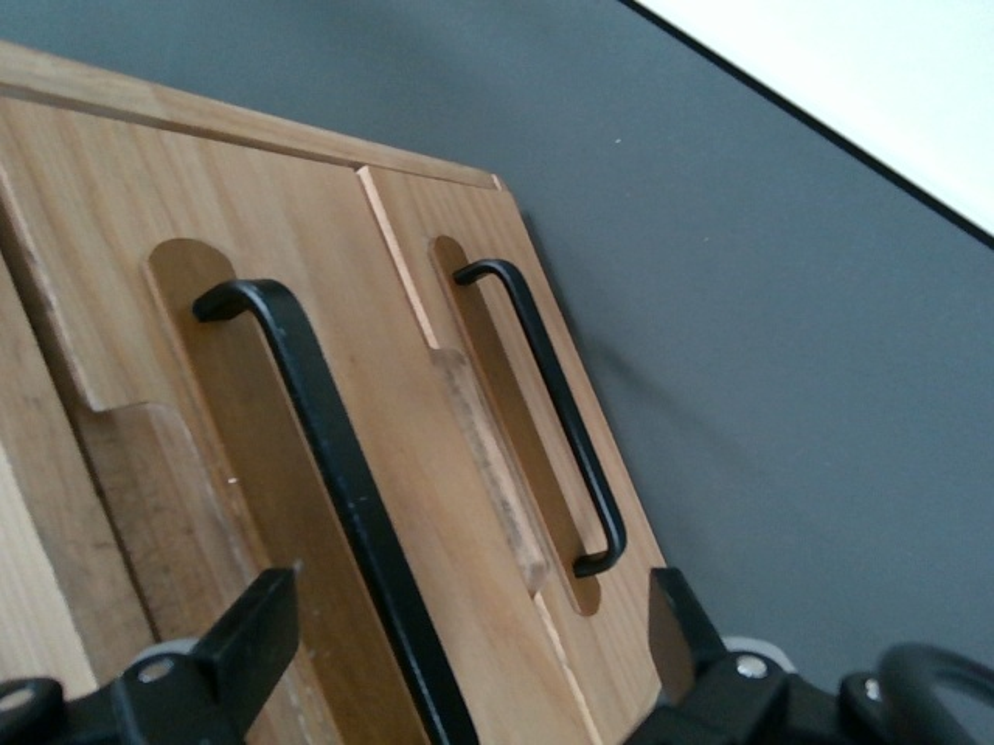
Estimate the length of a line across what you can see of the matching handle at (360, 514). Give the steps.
Actual size ≈ 13.6 cm
Edge pixels: (232, 281), (465, 703)
Size in pixels = sqrt((465 - 232)^2 + (703 - 281)^2) = 482 px
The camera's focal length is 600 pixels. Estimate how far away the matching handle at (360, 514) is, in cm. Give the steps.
Distance = focal length * actual size / size in pixels = 600 * 13.6 / 482 = 16.9 cm
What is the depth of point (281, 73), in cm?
49.5
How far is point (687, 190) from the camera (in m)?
0.368
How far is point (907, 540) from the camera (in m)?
0.347
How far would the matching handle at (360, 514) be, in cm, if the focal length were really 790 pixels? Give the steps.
Distance = focal length * actual size / size in pixels = 790 * 13.6 / 482 = 22.3 cm
